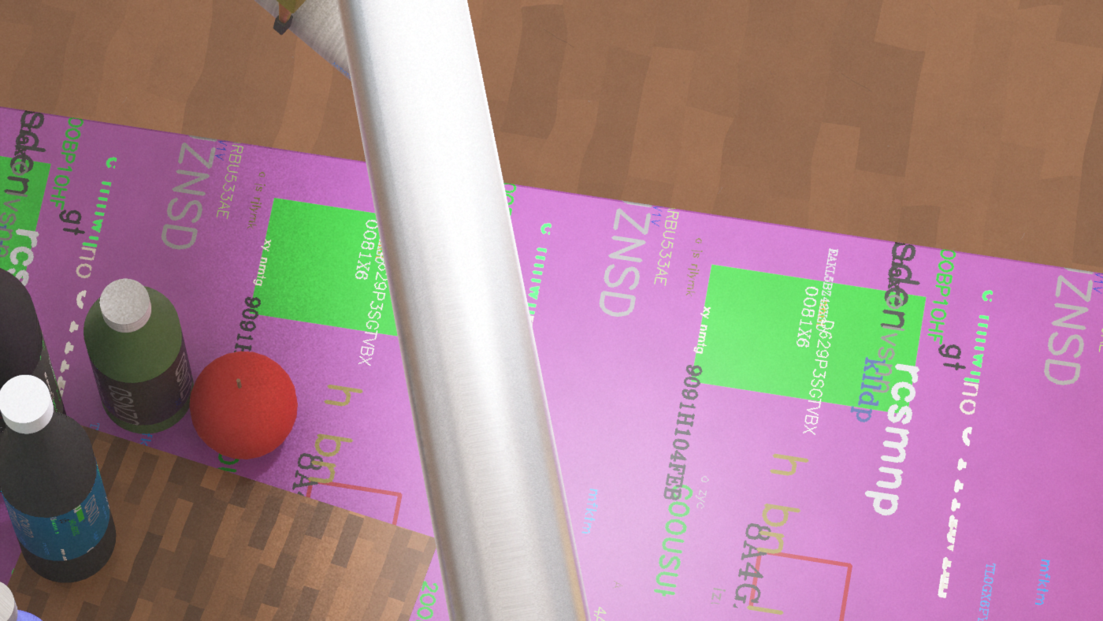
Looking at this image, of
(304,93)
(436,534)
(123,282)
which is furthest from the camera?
(304,93)

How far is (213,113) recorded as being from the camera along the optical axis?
13.232ft

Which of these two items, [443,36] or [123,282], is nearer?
[443,36]

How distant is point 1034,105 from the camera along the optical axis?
13.190 ft

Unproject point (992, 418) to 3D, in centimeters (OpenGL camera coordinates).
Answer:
(27.6, -6.7, -313.2)

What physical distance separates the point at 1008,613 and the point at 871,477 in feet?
0.401

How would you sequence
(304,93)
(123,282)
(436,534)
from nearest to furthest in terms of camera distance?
(436,534)
(123,282)
(304,93)

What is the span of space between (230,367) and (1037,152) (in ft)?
3.599

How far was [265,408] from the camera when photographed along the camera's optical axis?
3084mm

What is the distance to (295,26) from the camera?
10.198 feet

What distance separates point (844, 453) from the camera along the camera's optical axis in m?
3.125

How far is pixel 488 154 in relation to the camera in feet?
8.932

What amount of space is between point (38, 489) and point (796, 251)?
1.729ft

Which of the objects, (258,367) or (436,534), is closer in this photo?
(436,534)

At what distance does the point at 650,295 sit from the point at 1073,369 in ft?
0.889

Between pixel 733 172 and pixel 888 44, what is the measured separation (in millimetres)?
170

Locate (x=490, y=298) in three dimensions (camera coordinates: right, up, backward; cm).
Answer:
(-3.2, 0.6, -265.7)

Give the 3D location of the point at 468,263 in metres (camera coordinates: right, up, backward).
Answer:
(-0.044, 0.025, -2.665)

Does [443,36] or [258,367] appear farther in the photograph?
[258,367]

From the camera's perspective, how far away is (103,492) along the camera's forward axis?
3.044 meters

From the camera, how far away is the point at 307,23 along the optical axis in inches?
122.02

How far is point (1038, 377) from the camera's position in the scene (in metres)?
3.142

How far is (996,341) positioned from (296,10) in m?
0.487
